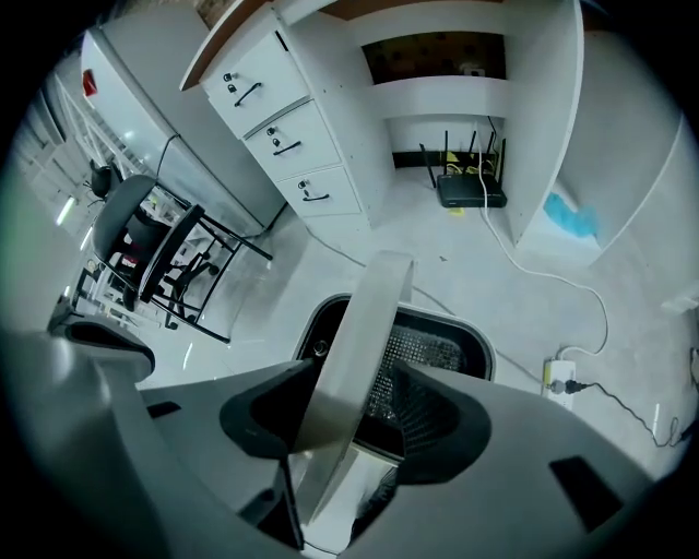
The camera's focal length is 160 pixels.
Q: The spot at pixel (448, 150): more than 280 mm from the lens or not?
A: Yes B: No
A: A
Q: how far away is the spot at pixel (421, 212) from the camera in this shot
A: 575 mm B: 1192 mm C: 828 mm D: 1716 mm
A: A
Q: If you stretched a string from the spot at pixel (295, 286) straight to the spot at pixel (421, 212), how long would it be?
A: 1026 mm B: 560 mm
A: B
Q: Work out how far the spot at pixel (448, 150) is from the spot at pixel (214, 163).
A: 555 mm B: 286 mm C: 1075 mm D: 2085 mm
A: C
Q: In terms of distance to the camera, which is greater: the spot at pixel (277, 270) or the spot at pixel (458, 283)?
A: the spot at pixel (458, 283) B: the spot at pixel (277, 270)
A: B
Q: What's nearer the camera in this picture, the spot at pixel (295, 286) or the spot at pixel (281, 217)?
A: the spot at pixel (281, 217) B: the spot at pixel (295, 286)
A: B
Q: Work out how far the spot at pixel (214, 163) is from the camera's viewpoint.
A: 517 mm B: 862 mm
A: A
